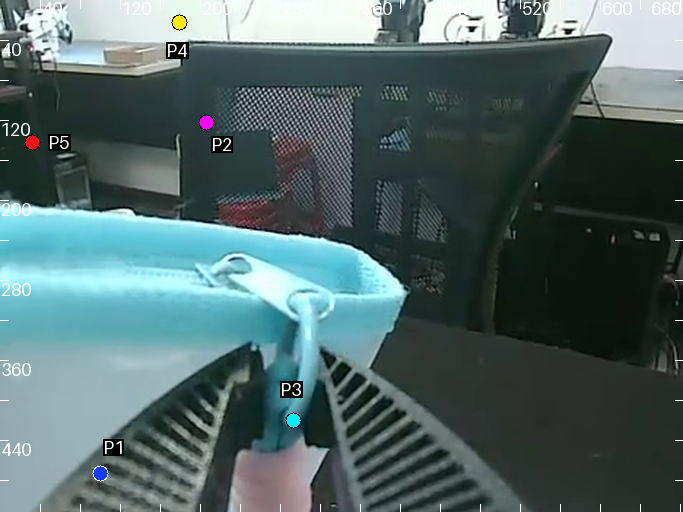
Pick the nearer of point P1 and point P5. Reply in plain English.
Comparing how far point P1 and point P5 are from the camera, the nearer is point P1.
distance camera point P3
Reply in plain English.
Seen from the camera, point P3 lies at a depth of 12.8 centimetres.
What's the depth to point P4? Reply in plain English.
From the lens, point P4 is about 231.3 centimetres away.
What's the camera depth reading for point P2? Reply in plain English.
The camera sees point P2 at a depth of 67.7 centimetres.
